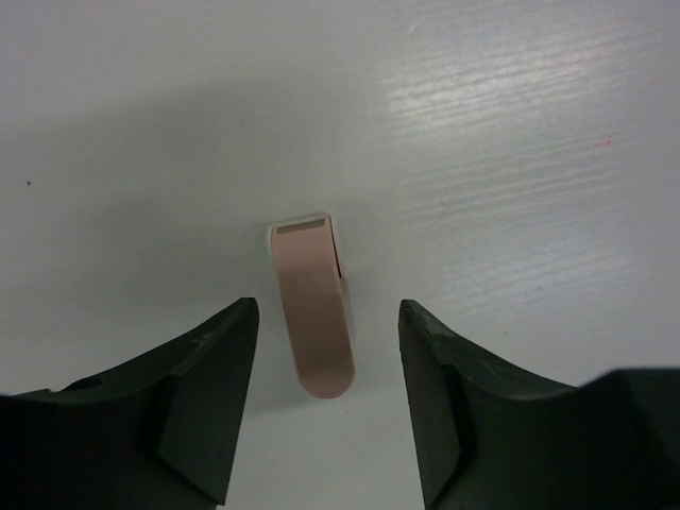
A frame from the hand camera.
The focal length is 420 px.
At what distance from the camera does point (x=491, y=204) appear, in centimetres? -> 17.4
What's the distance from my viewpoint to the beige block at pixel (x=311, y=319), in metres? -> 0.151
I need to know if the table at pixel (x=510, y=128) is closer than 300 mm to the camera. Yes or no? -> Yes.
